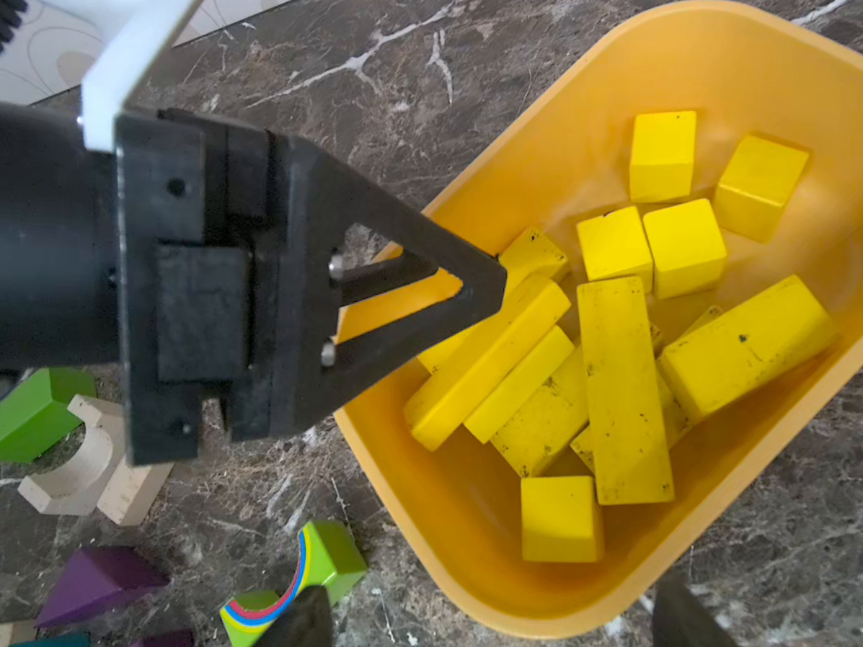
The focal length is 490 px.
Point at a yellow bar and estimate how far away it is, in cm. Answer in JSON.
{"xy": [616, 330], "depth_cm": 21.4}
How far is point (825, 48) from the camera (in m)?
0.20
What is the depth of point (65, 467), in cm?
30.2
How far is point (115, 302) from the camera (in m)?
0.10
